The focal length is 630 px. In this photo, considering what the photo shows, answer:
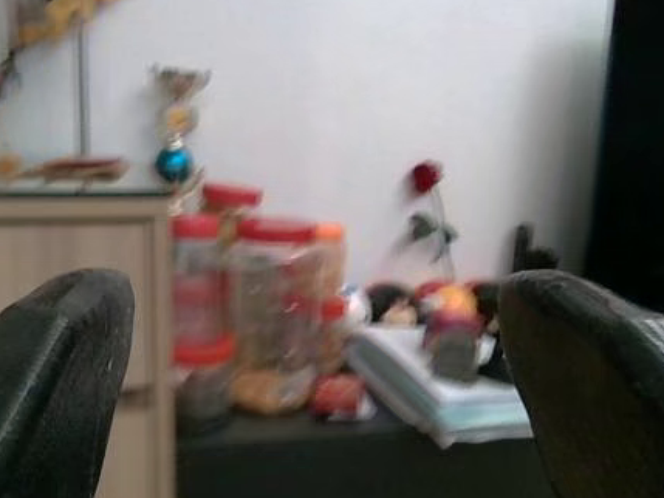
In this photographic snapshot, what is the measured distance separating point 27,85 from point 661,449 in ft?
3.441

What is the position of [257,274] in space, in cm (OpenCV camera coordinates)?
(-10.0, 3.3, 83.0)

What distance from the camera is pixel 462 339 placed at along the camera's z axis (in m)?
0.876

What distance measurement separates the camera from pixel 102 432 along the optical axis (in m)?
0.086

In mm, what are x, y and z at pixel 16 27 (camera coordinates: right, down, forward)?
(-419, -296, 790)

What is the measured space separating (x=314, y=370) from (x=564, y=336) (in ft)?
2.711

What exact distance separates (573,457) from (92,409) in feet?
0.207

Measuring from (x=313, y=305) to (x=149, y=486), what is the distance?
37.5cm

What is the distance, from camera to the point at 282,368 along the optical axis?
2.825ft

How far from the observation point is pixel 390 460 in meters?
0.822

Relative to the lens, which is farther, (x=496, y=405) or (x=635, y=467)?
(x=496, y=405)

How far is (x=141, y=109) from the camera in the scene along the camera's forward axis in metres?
1.009

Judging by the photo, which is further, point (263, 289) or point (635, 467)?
point (263, 289)

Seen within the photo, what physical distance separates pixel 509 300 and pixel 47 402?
0.070 metres

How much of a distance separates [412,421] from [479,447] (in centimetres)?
9.7

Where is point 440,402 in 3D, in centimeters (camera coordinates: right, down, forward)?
(13.4, 19.2, 80.7)

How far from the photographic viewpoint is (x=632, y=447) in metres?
0.073

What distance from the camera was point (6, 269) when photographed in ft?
1.571

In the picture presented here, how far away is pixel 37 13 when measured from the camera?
2.665 feet

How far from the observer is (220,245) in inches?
32.61
